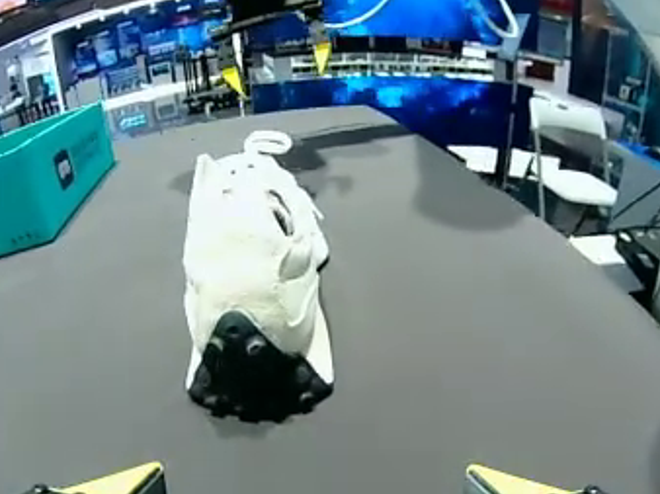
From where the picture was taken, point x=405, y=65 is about 251.9cm away.
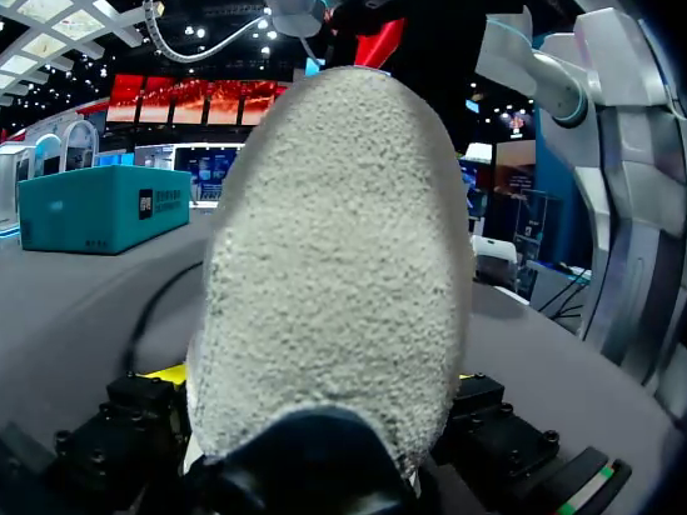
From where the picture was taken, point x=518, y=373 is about 16.0cm away.
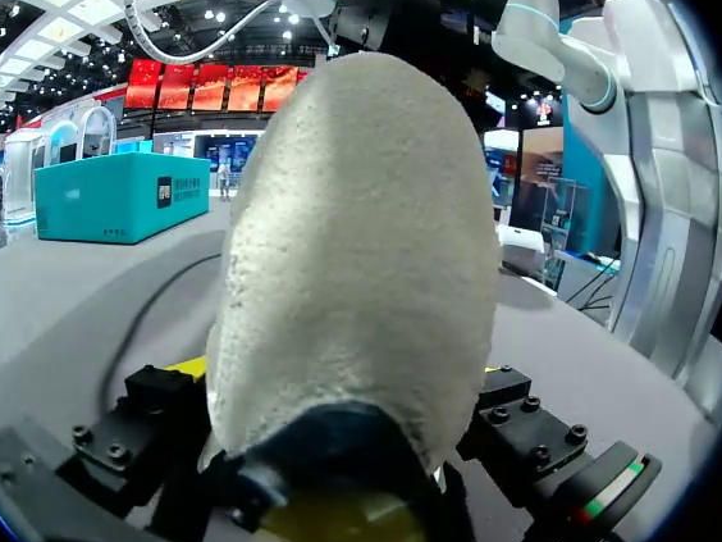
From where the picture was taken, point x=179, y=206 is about 44.5cm away.
